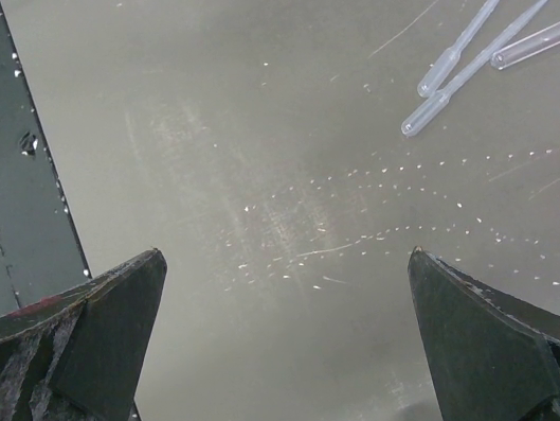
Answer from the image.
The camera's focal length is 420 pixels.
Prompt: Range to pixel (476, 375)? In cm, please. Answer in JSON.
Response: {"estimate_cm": 9.6}

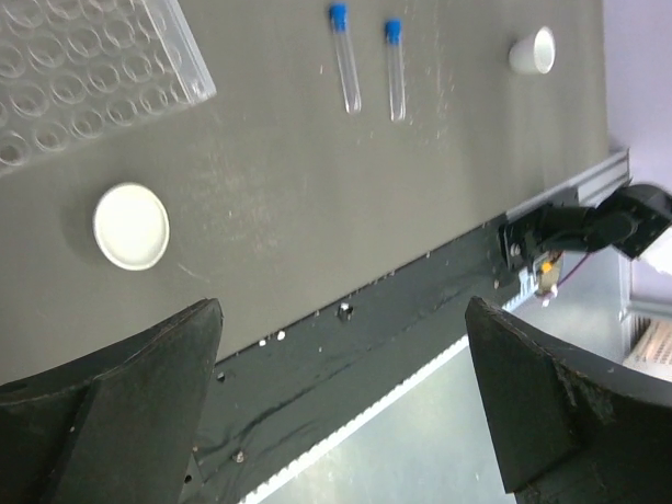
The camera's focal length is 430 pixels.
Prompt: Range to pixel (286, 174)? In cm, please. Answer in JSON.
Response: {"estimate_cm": 33.9}

